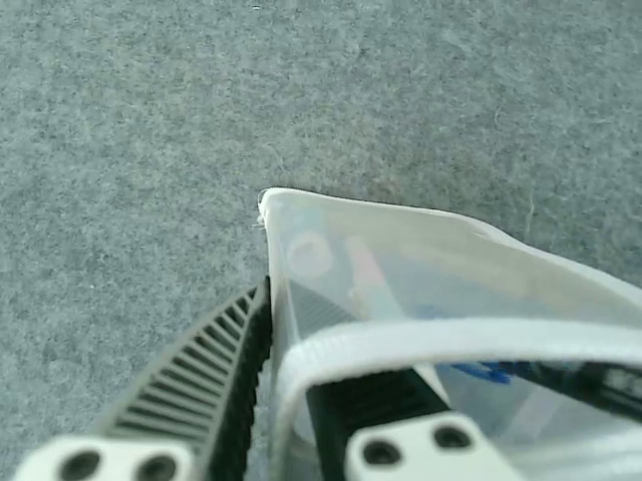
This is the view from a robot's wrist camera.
Query: Can you tell how far the pouch at (402, 262) is from the camera (cm)? No need to be exact. Tell me briefly.
Result: The depth at the pouch at (402, 262) is 25 cm.
Query: camera to pixel (42, 132) distance pls
Report lengths in cm. No need to be exact. Tell me briefly.
Result: From the lens, pixel (42, 132) is about 27 cm away.
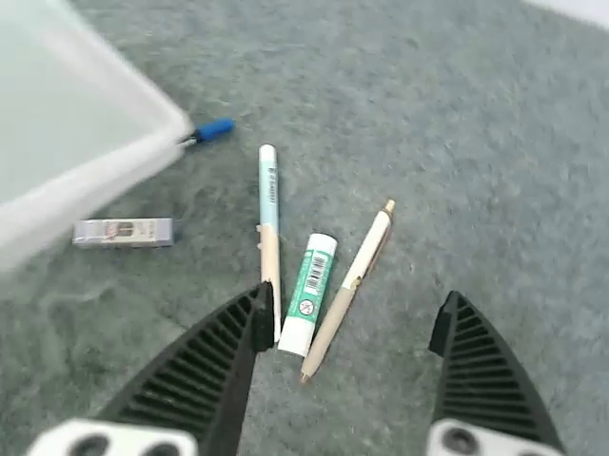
Query: Can you tell how far the small grey case at (125, 231) is from the camera (cm)? No need to be exact. Use a full sentence.
Result: The depth at the small grey case at (125, 231) is 29 cm.
Query: camera to the beige pen at (361, 271) distance pls
Report lengths in cm. No need to be exact. Use a full sentence.
Result: From the lens, the beige pen at (361, 271) is about 30 cm away.
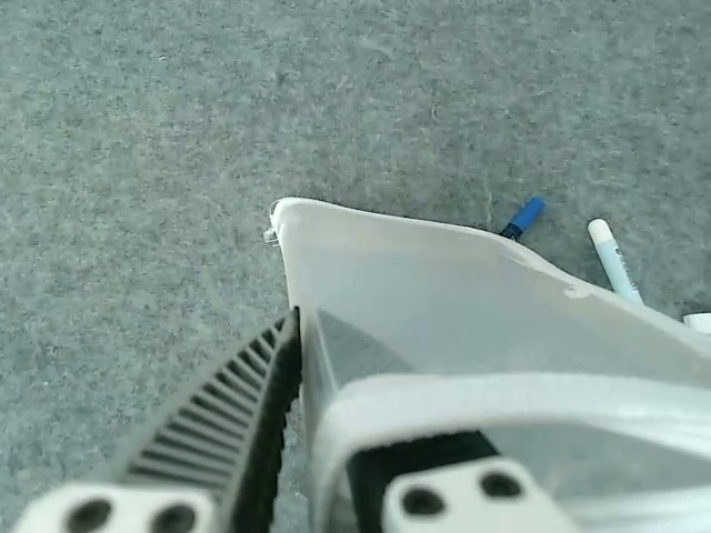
Query: Can you tell how far pixel (644, 52) is from the camera (cm)? No need to be exact. Tell me briefly.
Result: The depth at pixel (644, 52) is 33 cm.
Query: camera to pixel (206, 452) distance pls
Report lengths in cm. No need to be exact. Tell me briefly.
Result: From the lens, pixel (206, 452) is about 9 cm away.
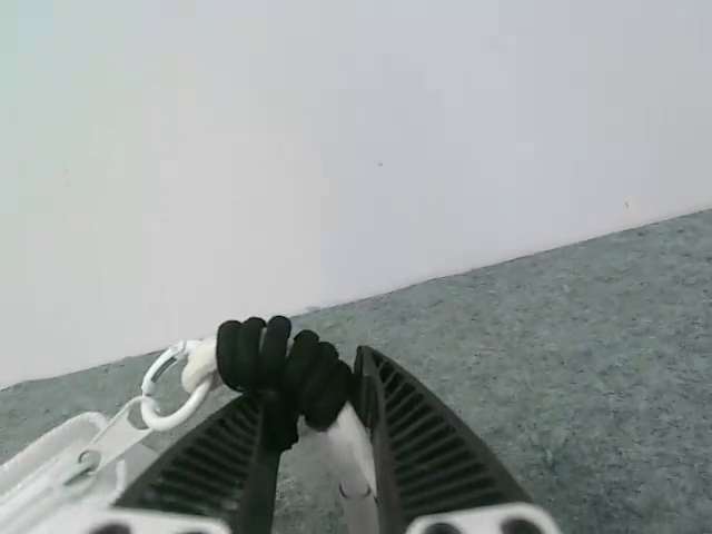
Query: Can you tell how far pixel (445, 463) is from the camera (cm)? No need to be exact. Tell me briefly.
Result: The depth at pixel (445, 463) is 9 cm.
Query: camera to pixel (337, 279) distance pls
Report lengths in cm. No need to be exact. Tell me briefly.
Result: From the lens, pixel (337, 279) is about 51 cm away.
